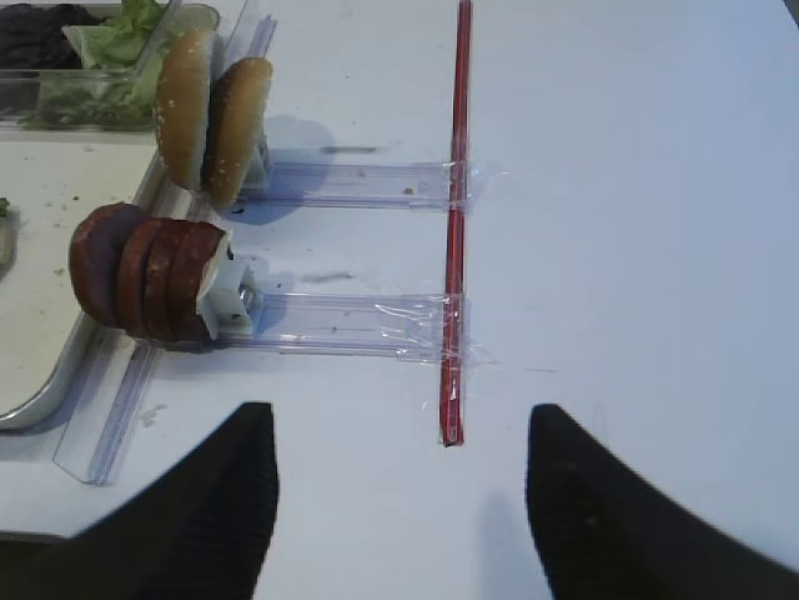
| Vertical fingertip aim correction toward the bun seen at (192, 63) (wrist cam) | up |
| end effector lateral offset to the bun seen at (192, 63) | left: 0.106 m |
| remaining end effector advance to the bun seen at (192, 63) | 0.236 m |
